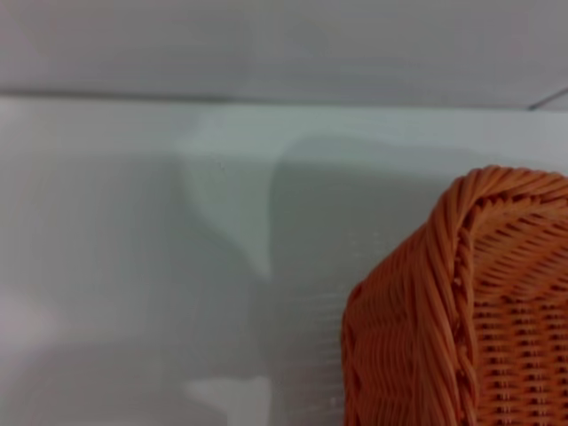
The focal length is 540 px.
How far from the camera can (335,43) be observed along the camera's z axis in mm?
263

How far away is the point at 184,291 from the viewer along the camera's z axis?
0.278 metres

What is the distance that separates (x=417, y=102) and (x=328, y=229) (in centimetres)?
10.3

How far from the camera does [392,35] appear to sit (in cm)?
26.0

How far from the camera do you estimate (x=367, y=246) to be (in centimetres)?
31.2

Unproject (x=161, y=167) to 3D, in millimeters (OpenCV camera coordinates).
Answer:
(-62, -26, 290)

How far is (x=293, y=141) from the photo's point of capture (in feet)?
1.031

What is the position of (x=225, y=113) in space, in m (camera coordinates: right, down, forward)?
(-0.030, -0.058, 0.307)

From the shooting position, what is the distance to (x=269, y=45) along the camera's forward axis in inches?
10.28

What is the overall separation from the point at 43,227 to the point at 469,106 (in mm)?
268

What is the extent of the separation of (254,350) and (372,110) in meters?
0.162

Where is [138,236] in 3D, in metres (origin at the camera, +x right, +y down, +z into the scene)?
(-0.072, 0.011, 0.279)

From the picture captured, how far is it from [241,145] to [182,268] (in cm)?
7.7

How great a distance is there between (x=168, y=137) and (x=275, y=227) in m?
0.077

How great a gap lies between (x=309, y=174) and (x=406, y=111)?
0.266 ft

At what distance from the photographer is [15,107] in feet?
0.941

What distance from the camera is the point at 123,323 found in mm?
275

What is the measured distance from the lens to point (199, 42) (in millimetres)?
255
